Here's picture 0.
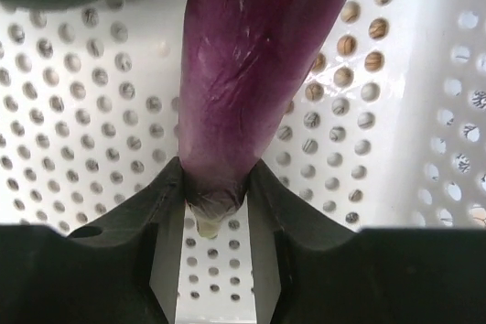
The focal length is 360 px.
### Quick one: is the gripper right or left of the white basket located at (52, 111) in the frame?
Right

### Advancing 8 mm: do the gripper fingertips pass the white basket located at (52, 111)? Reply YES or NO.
NO

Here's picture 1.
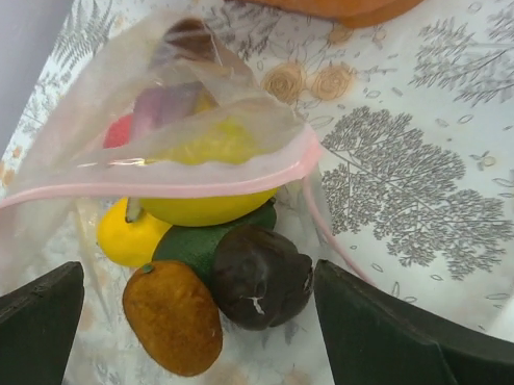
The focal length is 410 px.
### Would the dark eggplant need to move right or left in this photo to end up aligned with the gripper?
Left

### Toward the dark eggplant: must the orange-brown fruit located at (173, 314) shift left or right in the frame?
Right

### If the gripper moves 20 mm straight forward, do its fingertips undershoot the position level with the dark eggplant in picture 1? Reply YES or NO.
YES

